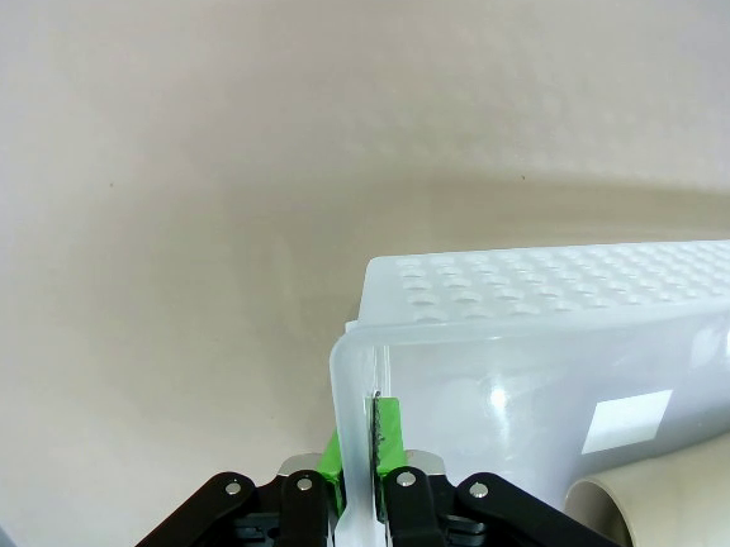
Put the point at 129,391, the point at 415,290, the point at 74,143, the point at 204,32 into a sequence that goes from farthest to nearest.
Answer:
1. the point at 129,391
2. the point at 74,143
3. the point at 204,32
4. the point at 415,290

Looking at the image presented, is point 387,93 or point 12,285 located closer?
point 387,93

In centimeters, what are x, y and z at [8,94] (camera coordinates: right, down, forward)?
(-18.4, -9.6, 17.4)

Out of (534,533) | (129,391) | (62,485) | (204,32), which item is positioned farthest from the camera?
(62,485)

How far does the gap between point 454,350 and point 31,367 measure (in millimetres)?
263

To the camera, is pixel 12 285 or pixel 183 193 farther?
pixel 12 285

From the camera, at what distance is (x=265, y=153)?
0.18 m

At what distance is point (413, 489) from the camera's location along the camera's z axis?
3.77 inches

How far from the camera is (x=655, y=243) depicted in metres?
0.18

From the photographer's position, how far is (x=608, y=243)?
7.29 inches

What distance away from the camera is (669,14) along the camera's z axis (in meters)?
0.14

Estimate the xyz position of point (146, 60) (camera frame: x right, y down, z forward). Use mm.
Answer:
(-94, -93, 169)

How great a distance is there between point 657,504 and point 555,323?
136 millimetres

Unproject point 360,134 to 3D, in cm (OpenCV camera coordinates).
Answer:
(-0.2, -5.5, 17.7)

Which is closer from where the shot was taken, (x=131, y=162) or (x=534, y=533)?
(x=534, y=533)

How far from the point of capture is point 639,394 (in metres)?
0.20

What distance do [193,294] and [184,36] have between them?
119mm

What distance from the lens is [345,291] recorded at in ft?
0.67

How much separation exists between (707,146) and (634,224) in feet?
0.18

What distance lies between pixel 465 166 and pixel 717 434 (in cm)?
22.8

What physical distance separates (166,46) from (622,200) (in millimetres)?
207

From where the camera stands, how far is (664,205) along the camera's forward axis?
17.6cm

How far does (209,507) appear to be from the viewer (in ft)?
0.30
